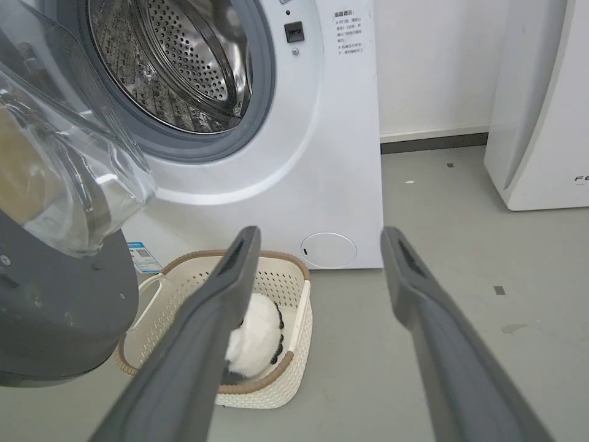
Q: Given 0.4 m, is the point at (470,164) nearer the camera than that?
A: No.
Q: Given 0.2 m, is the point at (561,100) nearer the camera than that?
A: No.
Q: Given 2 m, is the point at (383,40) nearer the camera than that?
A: Yes.
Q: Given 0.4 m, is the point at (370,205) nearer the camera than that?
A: No.
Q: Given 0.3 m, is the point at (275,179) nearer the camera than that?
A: No.
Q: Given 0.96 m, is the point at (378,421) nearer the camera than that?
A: Yes.
